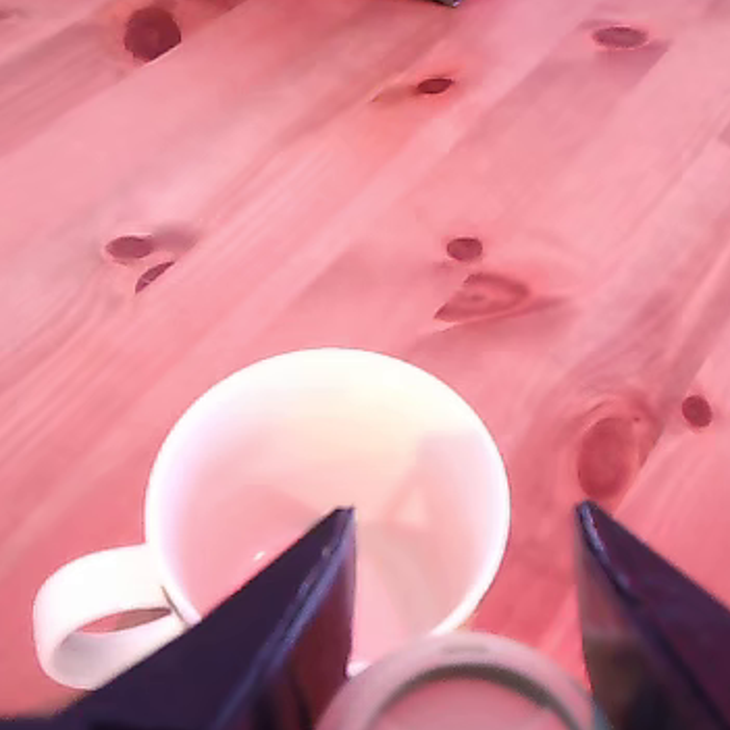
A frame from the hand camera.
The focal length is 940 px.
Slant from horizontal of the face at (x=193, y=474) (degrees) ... 84
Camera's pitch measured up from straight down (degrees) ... 37
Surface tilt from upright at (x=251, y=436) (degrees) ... 6
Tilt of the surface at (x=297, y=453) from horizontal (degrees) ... 87
